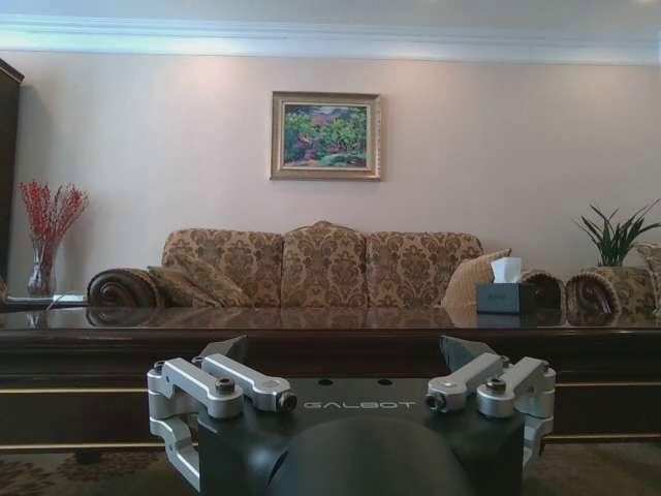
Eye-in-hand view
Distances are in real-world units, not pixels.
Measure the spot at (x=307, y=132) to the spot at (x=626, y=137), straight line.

Straight line: 2.37 metres.

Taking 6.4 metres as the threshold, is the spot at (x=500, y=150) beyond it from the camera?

No.

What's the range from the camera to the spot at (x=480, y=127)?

I'd say 2.94 metres.

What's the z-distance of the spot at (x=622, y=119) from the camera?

It's 2.99 metres away.

